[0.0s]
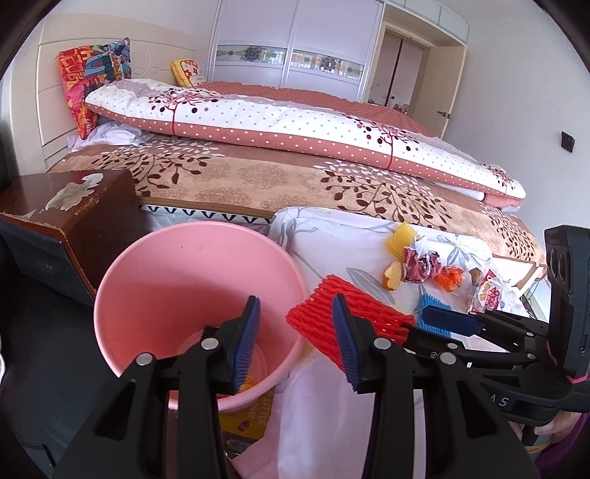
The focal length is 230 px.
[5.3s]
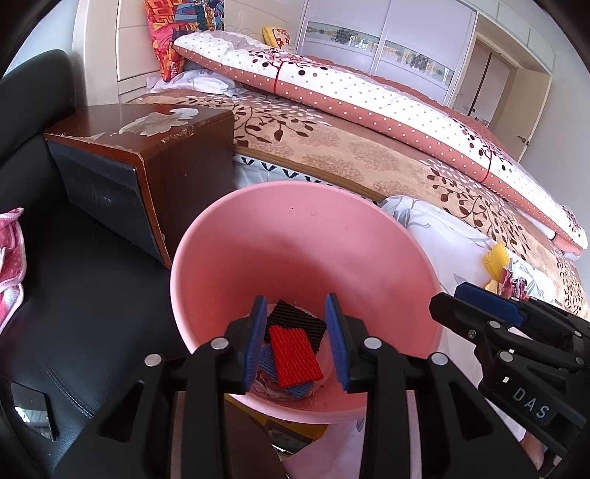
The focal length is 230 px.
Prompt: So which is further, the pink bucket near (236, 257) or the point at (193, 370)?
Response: pink bucket near (236, 257)

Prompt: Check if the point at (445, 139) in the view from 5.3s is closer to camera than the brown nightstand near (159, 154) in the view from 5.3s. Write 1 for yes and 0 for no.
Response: 0

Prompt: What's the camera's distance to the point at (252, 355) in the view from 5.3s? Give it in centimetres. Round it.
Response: 8

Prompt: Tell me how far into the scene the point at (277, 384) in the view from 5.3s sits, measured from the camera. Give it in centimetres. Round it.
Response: 27

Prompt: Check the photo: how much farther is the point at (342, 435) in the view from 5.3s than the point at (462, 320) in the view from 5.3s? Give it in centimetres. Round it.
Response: 8

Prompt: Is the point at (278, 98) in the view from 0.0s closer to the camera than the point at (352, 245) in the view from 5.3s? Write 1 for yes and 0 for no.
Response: 0

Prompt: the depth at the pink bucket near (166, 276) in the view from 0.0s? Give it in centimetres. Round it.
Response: 27

